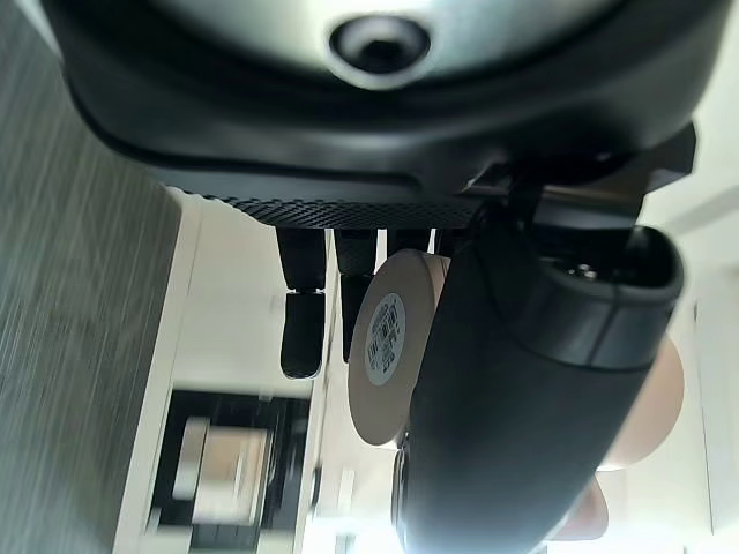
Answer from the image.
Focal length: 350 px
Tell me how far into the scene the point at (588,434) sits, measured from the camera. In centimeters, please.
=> Its depth is about 6 centimeters.
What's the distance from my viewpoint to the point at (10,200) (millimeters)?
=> 825 millimeters or so.
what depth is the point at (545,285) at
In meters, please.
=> 0.05 meters.
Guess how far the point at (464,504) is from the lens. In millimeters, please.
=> Somewhere near 80 millimeters.
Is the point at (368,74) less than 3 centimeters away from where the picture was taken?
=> no
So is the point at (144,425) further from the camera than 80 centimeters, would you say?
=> yes
